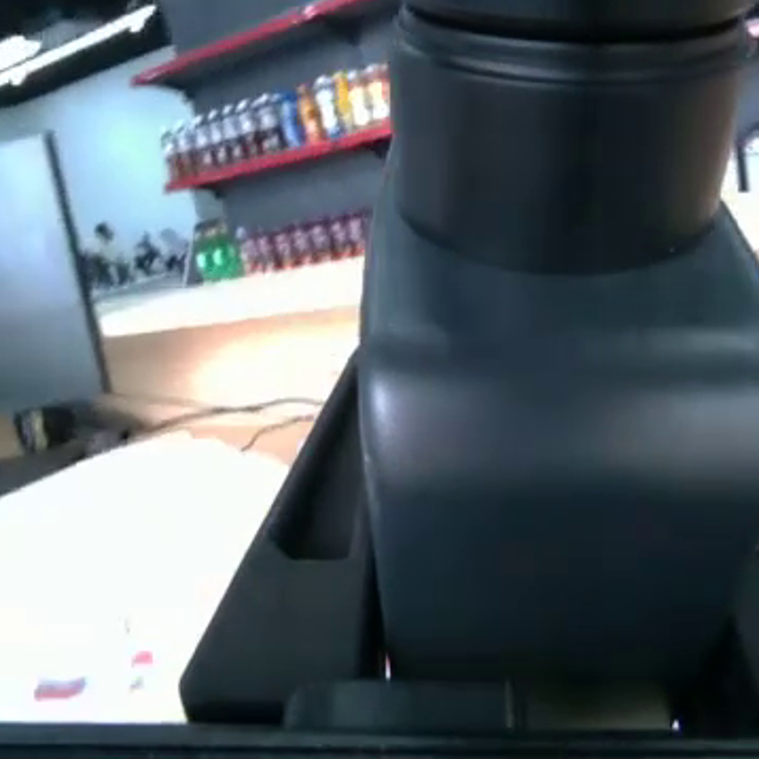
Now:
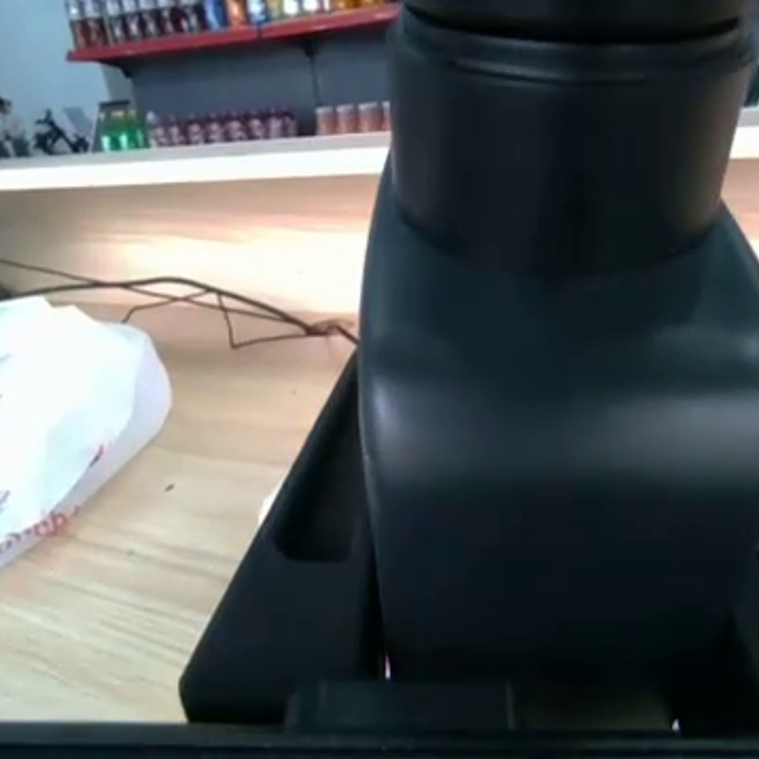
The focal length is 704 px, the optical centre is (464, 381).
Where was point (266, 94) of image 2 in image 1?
[344, 198]
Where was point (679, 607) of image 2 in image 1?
on the gripper
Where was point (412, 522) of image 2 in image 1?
on the gripper
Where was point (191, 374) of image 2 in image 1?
hidden
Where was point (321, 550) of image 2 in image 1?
on the gripper
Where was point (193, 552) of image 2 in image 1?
hidden
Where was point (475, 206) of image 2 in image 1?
on the gripper
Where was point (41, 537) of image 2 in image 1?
hidden
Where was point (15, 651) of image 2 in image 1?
out of view
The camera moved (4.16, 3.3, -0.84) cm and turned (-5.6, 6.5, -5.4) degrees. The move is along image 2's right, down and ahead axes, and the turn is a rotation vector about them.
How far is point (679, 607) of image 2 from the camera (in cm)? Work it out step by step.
Same point in image 1: it moves with the camera, so can't triangulate
Depth by eye ≈ 7.0 cm
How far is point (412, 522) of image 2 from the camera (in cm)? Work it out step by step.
Same point in image 1: it moves with the camera, so can't triangulate
Depth by eye ≈ 6.2 cm
